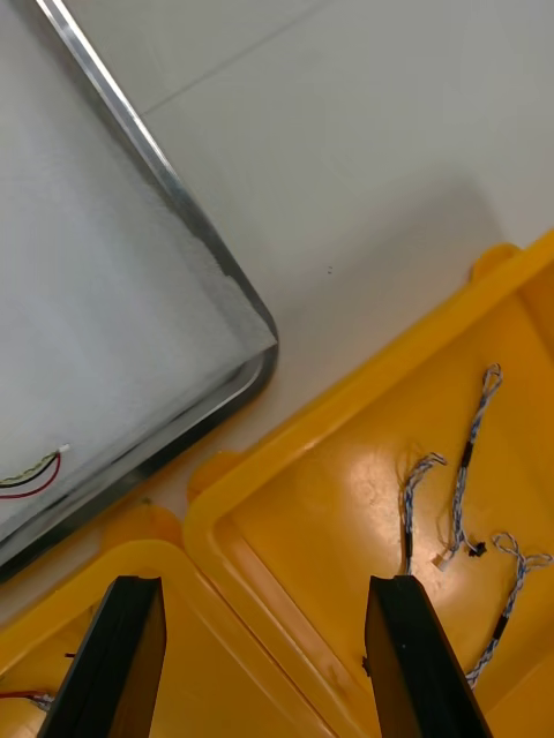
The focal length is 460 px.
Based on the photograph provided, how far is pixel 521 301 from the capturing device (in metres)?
0.34

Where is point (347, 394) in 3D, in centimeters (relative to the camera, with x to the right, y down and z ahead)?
(4.3, 1.4, 24.1)

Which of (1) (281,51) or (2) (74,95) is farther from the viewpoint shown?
(1) (281,51)

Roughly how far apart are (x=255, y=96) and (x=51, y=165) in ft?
0.42

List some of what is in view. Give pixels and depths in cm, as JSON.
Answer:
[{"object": "metal tray", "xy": [173, 190], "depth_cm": 24.0}]

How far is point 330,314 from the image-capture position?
1.000 feet

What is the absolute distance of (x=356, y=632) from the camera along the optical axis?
0.33m

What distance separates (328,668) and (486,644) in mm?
139

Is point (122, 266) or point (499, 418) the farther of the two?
point (499, 418)

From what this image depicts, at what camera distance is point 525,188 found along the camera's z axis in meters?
0.33

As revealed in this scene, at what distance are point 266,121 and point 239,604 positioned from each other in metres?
0.28

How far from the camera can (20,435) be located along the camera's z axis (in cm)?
26.0

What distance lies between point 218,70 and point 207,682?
39.4 cm

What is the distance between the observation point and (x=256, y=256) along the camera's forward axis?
0.29 m

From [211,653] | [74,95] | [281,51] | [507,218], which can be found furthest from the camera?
[507,218]

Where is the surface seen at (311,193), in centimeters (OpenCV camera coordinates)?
(2.8, -11.4, 29.4)

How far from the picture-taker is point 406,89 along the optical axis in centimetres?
30.4

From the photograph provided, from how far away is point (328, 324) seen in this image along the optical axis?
305 mm
